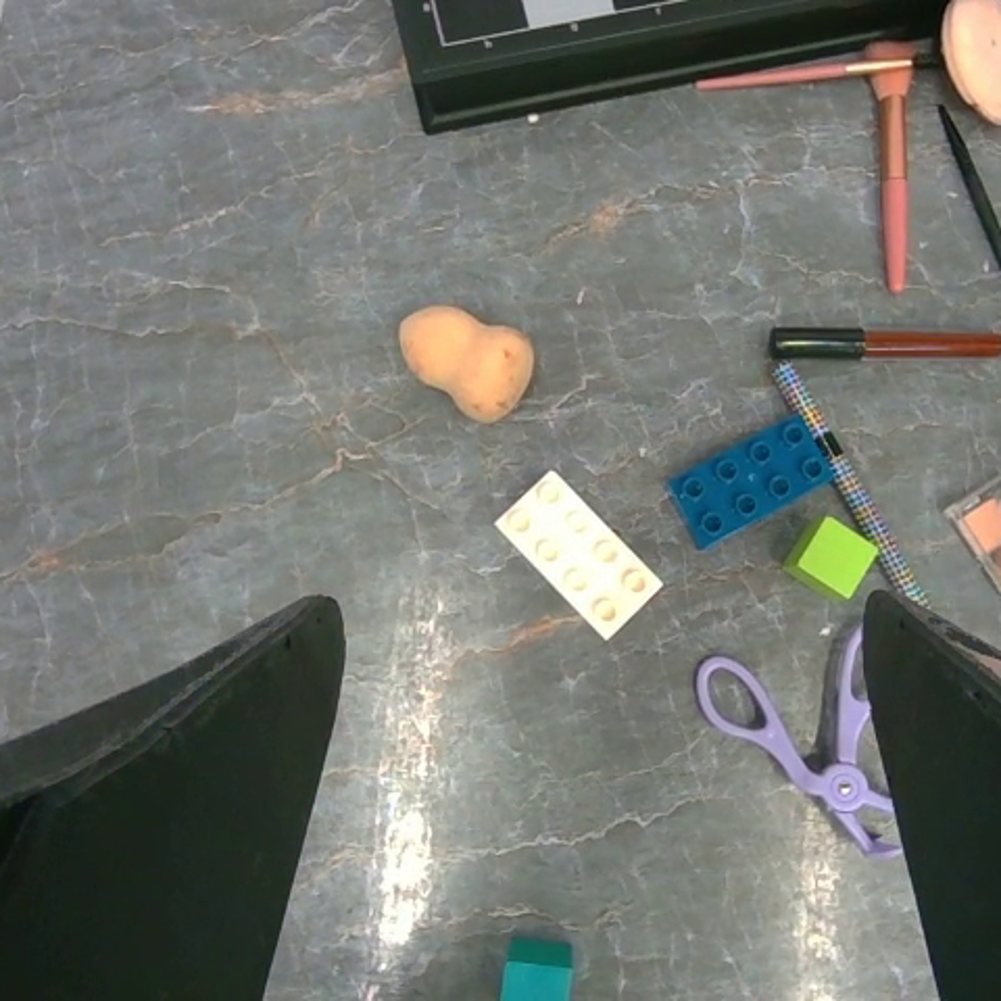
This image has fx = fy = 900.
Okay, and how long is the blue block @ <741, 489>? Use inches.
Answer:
I'd guess 2.4in.
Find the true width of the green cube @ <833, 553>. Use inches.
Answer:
1.2in
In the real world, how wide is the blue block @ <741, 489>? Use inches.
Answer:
Best guess: 1.3in.
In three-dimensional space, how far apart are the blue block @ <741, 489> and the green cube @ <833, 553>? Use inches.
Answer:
Approximately 1.8in.
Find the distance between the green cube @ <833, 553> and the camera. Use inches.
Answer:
About 13.9in from the camera.
